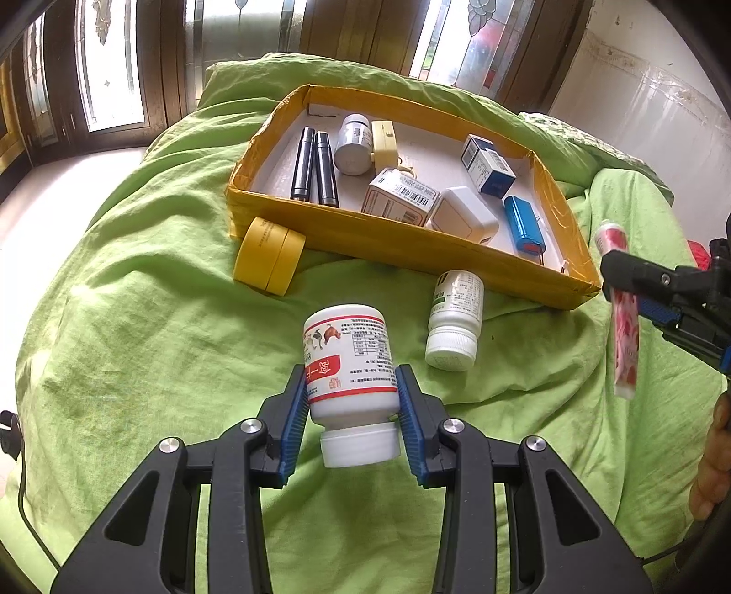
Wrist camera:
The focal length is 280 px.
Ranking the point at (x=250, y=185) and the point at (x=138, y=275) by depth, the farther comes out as the point at (x=250, y=185).
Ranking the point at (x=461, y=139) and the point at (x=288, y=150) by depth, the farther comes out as the point at (x=461, y=139).
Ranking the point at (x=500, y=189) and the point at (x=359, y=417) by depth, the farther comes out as the point at (x=500, y=189).
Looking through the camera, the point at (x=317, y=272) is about 18.0 cm away.
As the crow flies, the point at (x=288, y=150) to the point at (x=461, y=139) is 22.3 cm.
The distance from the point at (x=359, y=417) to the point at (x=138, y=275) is 15.0 cm.
